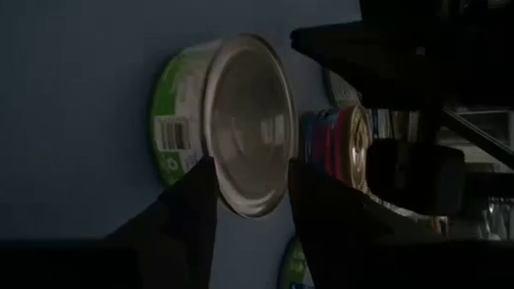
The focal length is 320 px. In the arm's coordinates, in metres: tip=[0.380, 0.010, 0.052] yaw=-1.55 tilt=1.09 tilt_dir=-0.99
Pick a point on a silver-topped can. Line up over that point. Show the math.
Silver-topped can: pixel (224, 123)
Spot straight below the gripper: (137, 169)
Error right in the image ≈ 0.017 m
Error up in the image ≈ 0.021 m
Image right, in the arm's axes = (cos(yaw), sin(yaw)) = (cos(-1.55), sin(-1.55)) = (0.021, -1.000)
Image up, in the arm's axes = (-sin(yaw), cos(yaw)) = (1.000, 0.021)
Move = error right × image right + error up × image up = 0.017 × (0.021, -1.000) + 0.021 × (1.000, 0.021) = (0.021, -0.017) m
Goal = tip + move = (0.380, 0.010) + (0.021, -0.017) = (0.401, -0.007) m
Distance to move = √(0.021² + (-0.017)²) = 0.027 m
Already lined up (within 0.02 m)? 0.027 ≥ 0.02, so no
